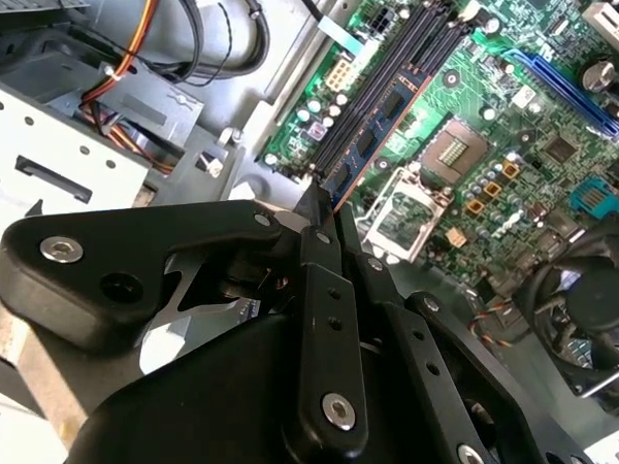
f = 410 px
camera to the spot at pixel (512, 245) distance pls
Approx. 35.0 centimeters
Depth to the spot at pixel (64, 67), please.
Approx. 22.9 centimeters
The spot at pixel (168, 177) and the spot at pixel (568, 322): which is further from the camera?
The spot at pixel (568, 322)
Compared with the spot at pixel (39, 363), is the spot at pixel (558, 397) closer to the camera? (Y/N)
N
